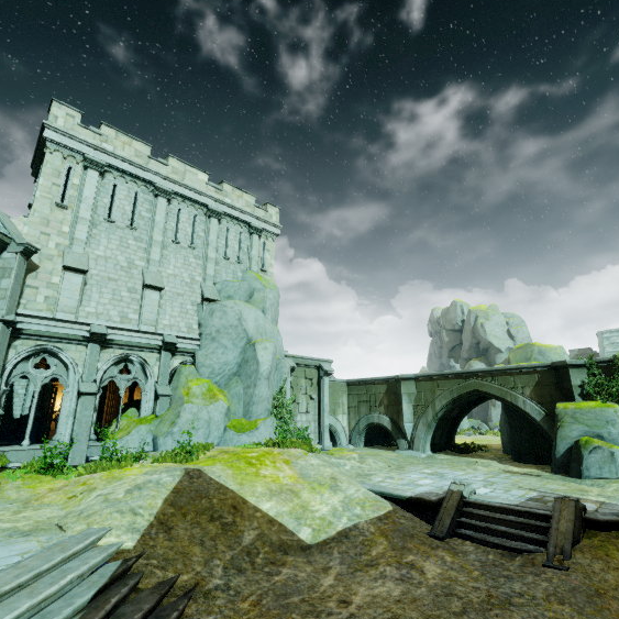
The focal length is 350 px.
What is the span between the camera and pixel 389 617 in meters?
6.45

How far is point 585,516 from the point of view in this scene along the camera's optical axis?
9089 mm

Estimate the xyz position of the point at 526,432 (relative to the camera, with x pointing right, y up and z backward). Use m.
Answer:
(11.52, -6.55, -18.53)

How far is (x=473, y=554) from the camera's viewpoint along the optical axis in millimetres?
8993

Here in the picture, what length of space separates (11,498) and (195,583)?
7.95 m

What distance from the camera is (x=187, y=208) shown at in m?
21.1

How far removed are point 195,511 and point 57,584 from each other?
4076 mm

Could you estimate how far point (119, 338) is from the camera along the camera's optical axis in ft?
54.3

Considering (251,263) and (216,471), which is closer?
(216,471)

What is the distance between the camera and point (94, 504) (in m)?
9.72

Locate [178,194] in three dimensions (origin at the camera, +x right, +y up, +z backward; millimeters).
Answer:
(-7638, 6744, -20685)

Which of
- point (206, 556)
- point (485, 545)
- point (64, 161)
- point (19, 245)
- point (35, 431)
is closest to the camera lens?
point (206, 556)

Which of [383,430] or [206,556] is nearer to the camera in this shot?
[206,556]

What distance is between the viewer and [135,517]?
8.93m

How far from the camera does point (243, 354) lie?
760 inches

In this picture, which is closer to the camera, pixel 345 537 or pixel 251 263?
pixel 345 537

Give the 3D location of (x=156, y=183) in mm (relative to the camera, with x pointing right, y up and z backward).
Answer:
(-8531, 7062, -19791)

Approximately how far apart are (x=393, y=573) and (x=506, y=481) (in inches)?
325

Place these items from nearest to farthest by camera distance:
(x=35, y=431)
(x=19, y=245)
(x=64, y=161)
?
(x=19, y=245) < (x=64, y=161) < (x=35, y=431)

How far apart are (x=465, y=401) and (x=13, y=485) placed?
74.9ft

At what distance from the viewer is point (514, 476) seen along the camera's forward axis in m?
14.8

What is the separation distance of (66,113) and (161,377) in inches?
540

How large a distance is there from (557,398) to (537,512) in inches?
381
